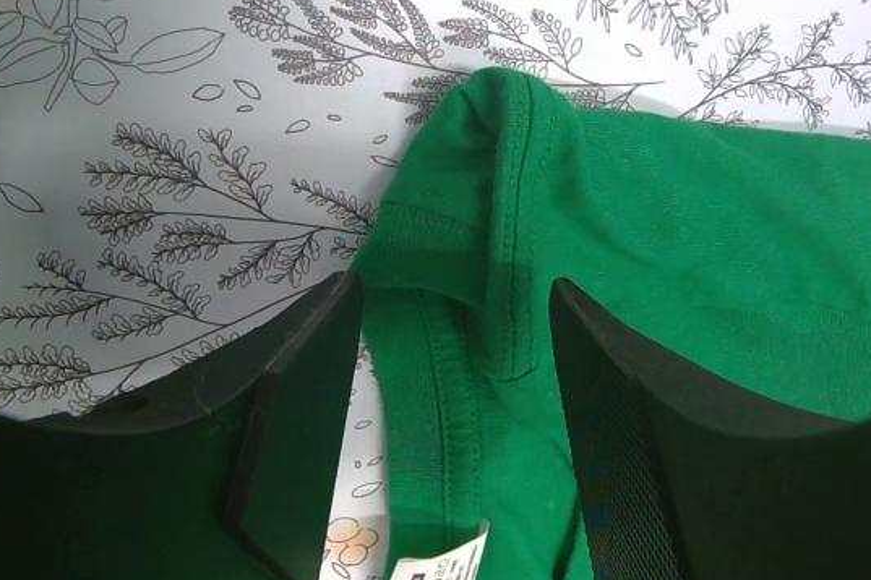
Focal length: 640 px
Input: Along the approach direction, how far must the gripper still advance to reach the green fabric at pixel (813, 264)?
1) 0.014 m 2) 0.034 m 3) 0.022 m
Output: 2
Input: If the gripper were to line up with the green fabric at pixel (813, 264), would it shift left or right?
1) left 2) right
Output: 2
